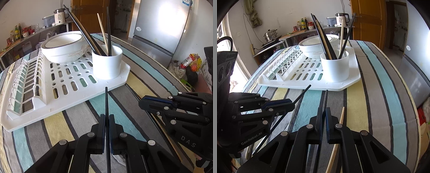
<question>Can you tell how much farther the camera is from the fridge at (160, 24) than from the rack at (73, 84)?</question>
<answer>~390 millimeters</answer>
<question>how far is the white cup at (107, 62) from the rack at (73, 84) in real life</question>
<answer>~92 millimeters</answer>
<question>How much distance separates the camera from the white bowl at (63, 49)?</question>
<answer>~184 millimeters</answer>
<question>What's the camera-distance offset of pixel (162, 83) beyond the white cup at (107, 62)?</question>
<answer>~65 millimeters</answer>
